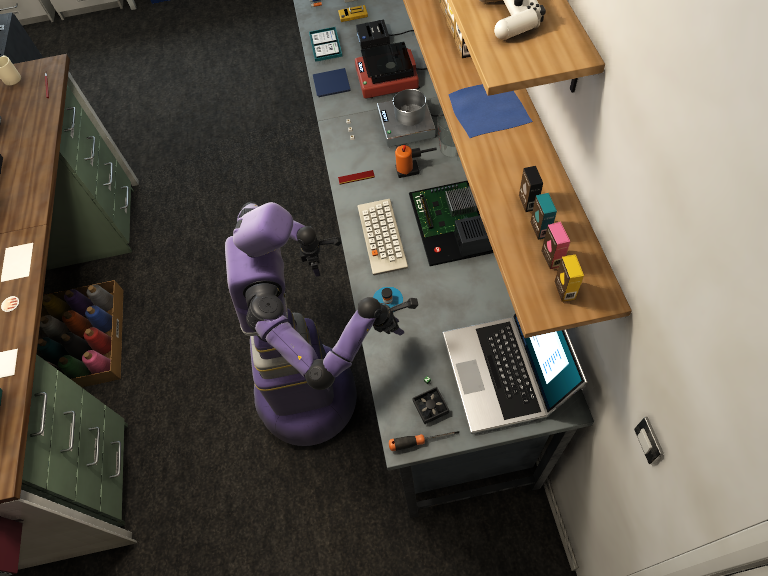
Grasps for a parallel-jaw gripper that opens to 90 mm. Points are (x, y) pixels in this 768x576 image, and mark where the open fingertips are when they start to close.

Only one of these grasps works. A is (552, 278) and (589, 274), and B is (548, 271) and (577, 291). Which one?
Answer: A

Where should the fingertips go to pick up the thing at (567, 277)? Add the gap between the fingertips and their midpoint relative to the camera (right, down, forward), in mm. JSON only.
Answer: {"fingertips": [[557, 263], [585, 283]], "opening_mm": 74, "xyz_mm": [400, -31, 1293]}

